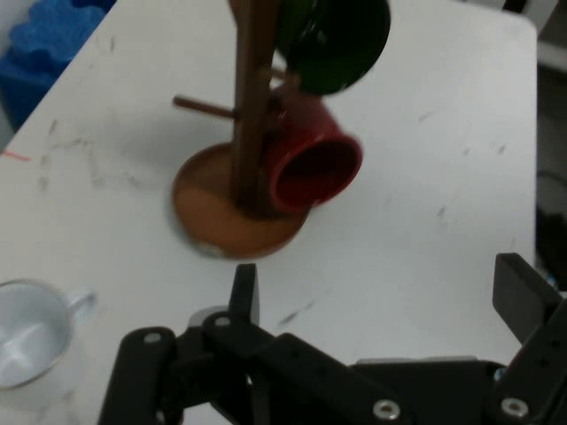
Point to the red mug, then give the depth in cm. (311,166), 54.6 centimetres
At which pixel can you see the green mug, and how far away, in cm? (338,40), 41.2 centimetres
